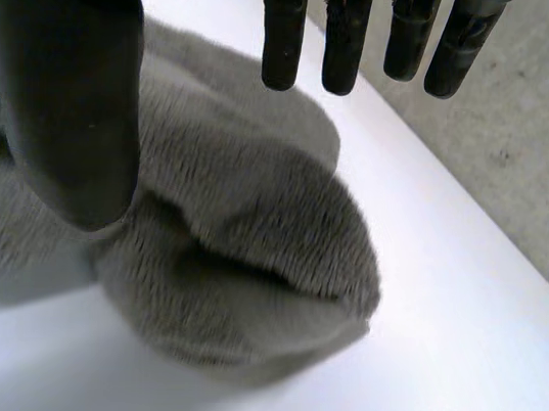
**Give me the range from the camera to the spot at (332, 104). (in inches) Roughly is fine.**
about 21 in

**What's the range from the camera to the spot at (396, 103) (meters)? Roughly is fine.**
about 0.68 m

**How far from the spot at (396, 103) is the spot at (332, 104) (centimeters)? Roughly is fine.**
about 19 cm

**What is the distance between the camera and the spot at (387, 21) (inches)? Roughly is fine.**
about 26 in

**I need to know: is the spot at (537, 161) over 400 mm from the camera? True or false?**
true

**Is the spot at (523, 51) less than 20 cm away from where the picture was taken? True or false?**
false

